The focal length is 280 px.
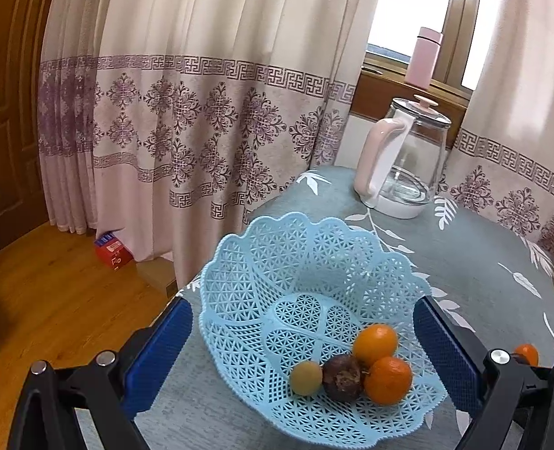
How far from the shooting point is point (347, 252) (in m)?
0.286

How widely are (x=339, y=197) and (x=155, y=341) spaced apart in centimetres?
41.0

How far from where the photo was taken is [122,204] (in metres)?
1.077

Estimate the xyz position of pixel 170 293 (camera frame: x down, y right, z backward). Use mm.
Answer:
(285, -450, -1084)

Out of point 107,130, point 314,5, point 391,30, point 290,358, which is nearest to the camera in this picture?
point 290,358

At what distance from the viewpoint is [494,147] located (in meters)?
0.481

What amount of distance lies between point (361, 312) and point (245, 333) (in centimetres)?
12.6

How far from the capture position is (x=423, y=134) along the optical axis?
38.5 centimetres

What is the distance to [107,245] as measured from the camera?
1.131m

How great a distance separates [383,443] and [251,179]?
68.0 centimetres

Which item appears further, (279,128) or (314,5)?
(279,128)

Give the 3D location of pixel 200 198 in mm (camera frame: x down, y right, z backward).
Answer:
(-83, -241, -847)

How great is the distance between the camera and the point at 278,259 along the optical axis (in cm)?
26.8

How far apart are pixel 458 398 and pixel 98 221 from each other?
136.7 cm

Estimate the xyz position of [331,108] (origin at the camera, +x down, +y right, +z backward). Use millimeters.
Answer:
(-282, 128, -614)

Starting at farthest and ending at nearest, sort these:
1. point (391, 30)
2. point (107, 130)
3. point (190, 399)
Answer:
point (107, 130) → point (391, 30) → point (190, 399)

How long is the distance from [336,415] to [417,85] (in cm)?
68.2

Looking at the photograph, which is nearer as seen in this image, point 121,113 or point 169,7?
point 169,7

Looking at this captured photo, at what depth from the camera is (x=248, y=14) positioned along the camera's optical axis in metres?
0.520

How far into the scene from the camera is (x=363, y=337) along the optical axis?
0.211 metres

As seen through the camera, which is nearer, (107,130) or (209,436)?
(209,436)

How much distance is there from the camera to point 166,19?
0.638 m

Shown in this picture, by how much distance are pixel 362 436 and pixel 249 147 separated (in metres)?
0.695
